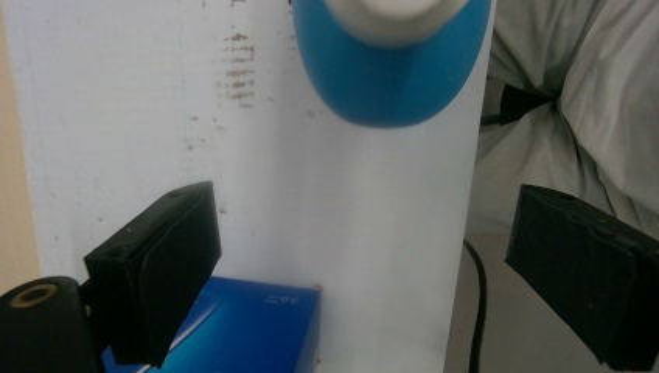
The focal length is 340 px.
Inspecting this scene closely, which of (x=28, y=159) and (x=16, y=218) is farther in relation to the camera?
(x=16, y=218)

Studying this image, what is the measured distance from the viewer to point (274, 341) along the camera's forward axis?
0.291 m

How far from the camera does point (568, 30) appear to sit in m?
0.399

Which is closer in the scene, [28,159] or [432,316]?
[432,316]

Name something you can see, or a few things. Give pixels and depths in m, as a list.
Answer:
- cap [394, 16]: 0.057 m

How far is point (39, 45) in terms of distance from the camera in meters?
0.361

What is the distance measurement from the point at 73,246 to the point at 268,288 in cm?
25.1

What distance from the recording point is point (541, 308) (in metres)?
1.001

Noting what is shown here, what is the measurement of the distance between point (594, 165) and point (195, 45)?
479 mm

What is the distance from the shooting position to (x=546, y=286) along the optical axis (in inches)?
3.22

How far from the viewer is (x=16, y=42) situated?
0.364m

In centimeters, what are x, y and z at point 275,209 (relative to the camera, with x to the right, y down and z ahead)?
(-5.8, 2.4, 36.5)

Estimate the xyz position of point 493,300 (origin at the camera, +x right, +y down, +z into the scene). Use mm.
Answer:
(492, 343, 1010)

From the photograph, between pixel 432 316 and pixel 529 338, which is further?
pixel 529 338

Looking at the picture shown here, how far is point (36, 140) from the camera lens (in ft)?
1.266

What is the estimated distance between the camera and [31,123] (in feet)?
1.253

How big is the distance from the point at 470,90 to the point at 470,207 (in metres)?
0.211

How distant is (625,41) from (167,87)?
48.2 centimetres
